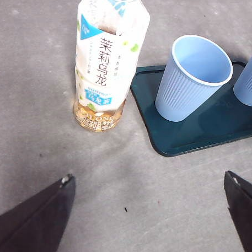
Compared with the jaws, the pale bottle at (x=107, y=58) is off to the left.
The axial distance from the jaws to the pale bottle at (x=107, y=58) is 5.2 inches.
